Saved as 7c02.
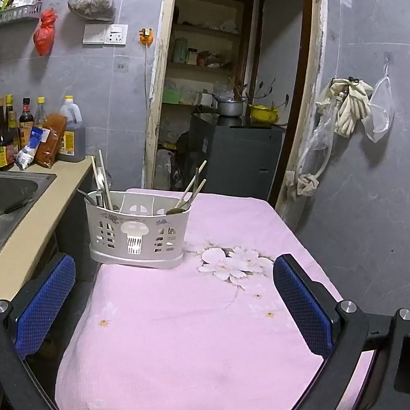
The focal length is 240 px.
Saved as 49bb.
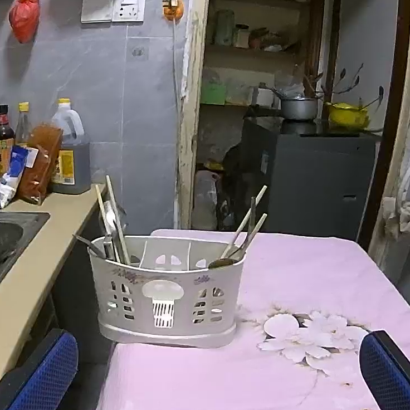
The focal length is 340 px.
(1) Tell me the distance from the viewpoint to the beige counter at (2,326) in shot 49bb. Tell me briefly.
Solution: It's about 39.8 cm away.
